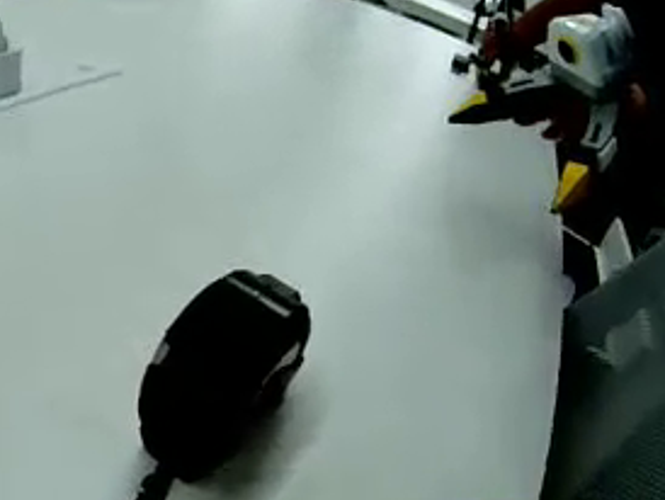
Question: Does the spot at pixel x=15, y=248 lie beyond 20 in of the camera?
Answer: No

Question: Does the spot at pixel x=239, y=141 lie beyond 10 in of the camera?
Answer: Yes

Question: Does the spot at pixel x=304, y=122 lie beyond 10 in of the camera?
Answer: Yes

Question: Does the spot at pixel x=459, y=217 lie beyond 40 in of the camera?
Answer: No

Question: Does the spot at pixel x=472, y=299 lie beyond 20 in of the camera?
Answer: No

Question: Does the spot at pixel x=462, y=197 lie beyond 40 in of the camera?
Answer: No

